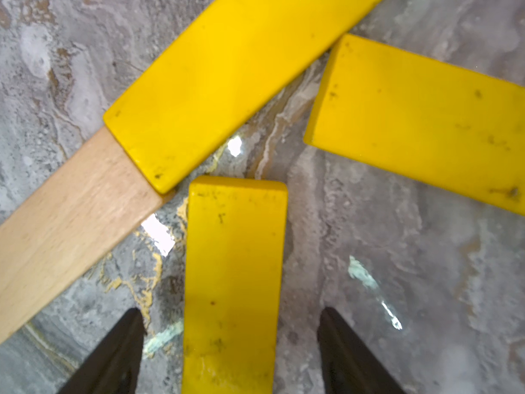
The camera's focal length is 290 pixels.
Question: Using the camera on my hand, how far up or down is the bright yellow rectangular bar located at column 520, row 148 from where I point (cm)?
Answer: Go 5.7 cm up.

Question: how far left-right is the bright yellow rectangular bar located at column 520, row 148 relative to the hand
[cm]
Answer: Probably 7.5 cm right.

Question: In gripper-forward terms, how far away is the bright yellow rectangular bar located at column 520, row 148 from the tips (cm)?
Answer: Around 0.6 cm forward.

